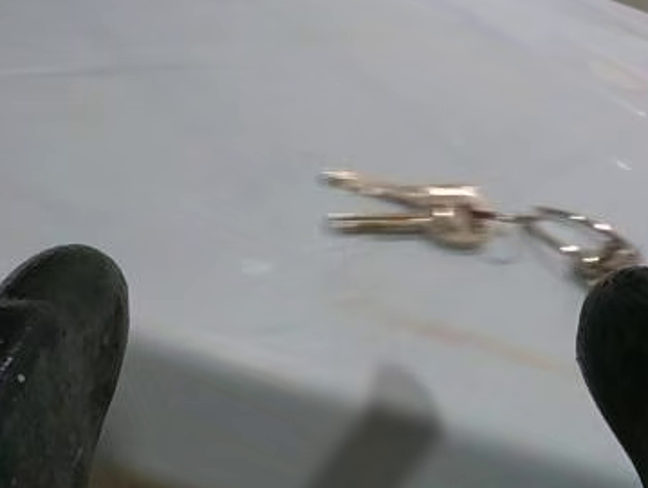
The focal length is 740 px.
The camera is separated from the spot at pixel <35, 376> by 7 centimeters.
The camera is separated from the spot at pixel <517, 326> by 22 centimeters.
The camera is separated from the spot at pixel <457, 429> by 18 centimeters.
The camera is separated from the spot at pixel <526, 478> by 18 centimeters.
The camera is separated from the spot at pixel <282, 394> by 17 centimeters.
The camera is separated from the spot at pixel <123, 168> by 21 centimeters.
